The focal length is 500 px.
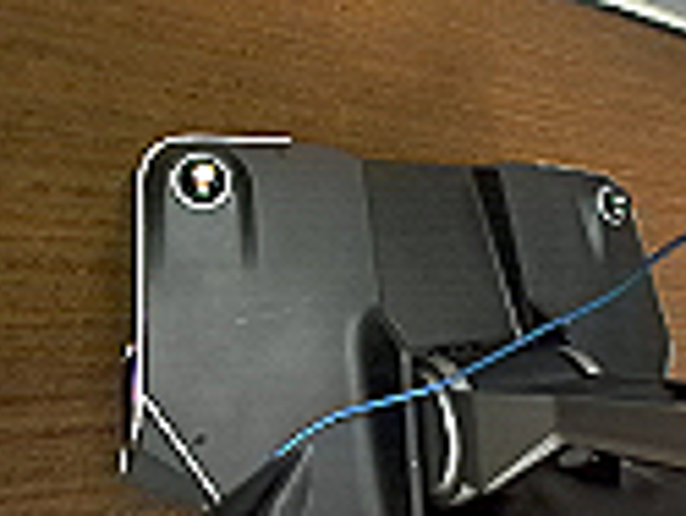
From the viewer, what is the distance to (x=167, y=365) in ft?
1.42

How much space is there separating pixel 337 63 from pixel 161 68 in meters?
0.29

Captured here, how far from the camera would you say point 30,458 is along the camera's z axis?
639mm

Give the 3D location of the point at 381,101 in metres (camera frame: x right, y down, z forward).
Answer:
(0.070, -0.283, 0.896)

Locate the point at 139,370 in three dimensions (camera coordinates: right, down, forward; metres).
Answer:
(-0.167, 0.093, 0.426)

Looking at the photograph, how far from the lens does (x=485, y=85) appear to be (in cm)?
97.6

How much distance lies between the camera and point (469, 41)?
986 millimetres

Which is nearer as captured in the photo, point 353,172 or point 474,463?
point 474,463

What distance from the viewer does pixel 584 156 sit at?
1.00 m

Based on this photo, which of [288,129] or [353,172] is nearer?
[353,172]

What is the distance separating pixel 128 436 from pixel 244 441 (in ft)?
0.33

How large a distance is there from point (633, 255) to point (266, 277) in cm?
51.1

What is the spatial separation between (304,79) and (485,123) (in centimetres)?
36.3

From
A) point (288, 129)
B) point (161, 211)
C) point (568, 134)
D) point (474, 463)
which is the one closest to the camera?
point (474, 463)

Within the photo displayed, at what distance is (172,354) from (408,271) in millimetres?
265

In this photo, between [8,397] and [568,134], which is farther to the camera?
[568,134]

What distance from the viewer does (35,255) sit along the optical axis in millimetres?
690

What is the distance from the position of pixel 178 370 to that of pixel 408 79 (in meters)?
0.70

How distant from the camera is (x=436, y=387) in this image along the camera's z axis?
412 millimetres

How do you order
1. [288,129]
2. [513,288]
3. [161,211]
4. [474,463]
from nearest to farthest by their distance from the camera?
[474,463] < [161,211] < [513,288] < [288,129]

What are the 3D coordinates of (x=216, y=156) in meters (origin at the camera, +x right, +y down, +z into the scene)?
(-0.122, -0.099, 0.493)

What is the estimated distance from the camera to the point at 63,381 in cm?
66.5

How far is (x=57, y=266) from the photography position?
694 millimetres
